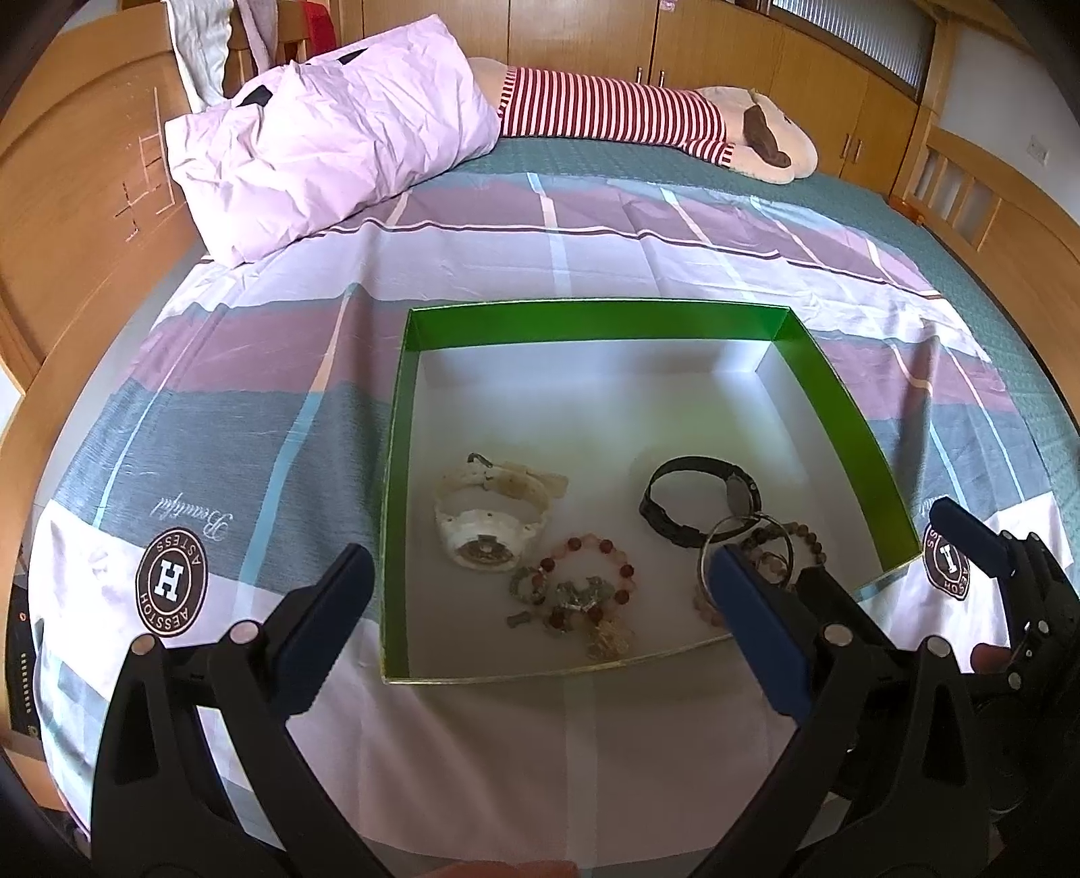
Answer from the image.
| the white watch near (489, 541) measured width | 5.8 centimetres. |
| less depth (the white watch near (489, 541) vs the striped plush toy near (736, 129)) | The white watch. |
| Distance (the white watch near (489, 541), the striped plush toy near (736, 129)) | 99.4 centimetres. |
